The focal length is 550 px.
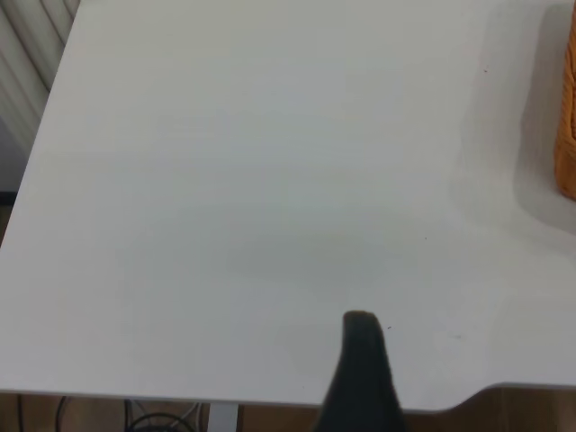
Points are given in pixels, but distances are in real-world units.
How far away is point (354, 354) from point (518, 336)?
1.418 feet

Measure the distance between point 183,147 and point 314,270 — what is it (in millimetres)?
195

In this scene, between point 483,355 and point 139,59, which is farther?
point 139,59

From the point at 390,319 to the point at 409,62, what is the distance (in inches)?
11.93

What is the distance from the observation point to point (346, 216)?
21.33 inches

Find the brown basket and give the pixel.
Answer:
(567,136)

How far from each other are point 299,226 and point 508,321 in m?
0.208

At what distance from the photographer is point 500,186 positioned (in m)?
0.554

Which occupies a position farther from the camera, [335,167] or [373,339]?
[335,167]

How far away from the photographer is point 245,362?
0.481 m

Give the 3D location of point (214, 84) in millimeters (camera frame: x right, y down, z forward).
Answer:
(-89, -155, 619)

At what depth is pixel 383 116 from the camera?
1.954 ft

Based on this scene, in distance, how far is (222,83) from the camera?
0.620m

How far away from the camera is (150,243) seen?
53.2cm

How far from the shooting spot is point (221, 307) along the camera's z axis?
0.503m

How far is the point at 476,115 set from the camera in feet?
1.948

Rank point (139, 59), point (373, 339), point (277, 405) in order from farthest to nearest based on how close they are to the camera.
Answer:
point (139, 59) → point (277, 405) → point (373, 339)

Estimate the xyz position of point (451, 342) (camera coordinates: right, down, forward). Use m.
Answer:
(0.137, 0.105, 0.485)
